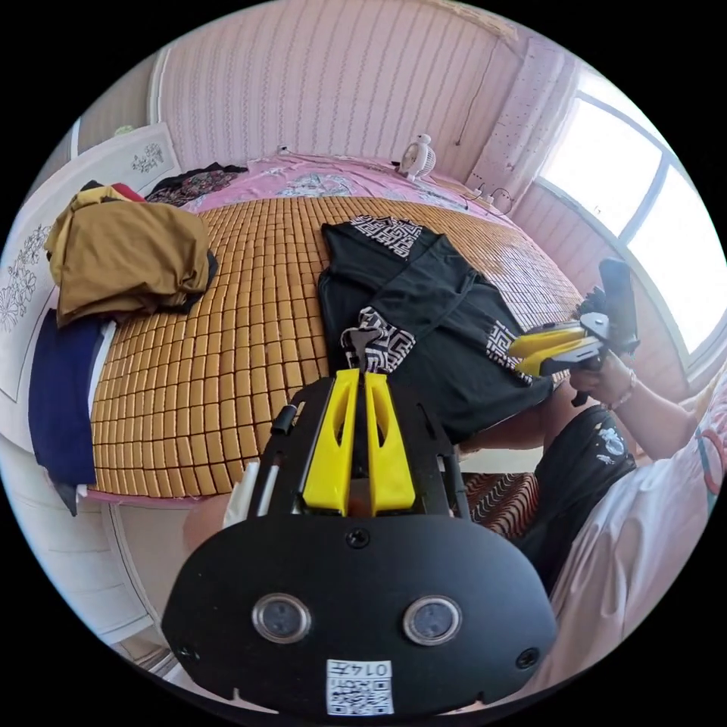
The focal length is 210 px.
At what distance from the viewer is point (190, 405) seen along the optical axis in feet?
0.785

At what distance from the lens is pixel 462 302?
432 millimetres

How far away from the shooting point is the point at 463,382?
0.338 meters

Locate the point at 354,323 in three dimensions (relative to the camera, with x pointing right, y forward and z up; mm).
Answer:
(-21, 352, 79)

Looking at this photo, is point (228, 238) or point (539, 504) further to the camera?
point (228, 238)

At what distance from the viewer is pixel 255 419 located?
0.253 meters

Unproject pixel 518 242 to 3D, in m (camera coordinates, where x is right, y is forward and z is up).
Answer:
(0.773, 0.811, 0.655)

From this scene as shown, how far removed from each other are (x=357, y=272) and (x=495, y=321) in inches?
12.48

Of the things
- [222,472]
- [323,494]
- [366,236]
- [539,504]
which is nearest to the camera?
[323,494]

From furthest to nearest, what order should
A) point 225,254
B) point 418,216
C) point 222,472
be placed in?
point 418,216 > point 225,254 > point 222,472

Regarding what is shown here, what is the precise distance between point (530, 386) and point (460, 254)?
0.447 m

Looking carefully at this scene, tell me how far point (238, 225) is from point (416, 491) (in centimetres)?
71.3

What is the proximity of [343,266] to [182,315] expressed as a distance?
331mm

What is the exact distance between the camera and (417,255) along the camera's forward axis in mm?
496

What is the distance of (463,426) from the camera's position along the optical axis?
11.87 inches

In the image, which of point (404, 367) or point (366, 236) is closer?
point (404, 367)

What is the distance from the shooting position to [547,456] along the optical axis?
33.7 centimetres

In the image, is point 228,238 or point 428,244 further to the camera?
point 428,244

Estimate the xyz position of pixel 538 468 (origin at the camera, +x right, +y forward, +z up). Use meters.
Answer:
(0.372, 0.345, -0.211)

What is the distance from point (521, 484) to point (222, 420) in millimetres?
500

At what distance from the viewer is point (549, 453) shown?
0.337 metres

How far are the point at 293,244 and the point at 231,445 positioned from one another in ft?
1.448

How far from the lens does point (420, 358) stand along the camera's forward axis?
1.131 ft
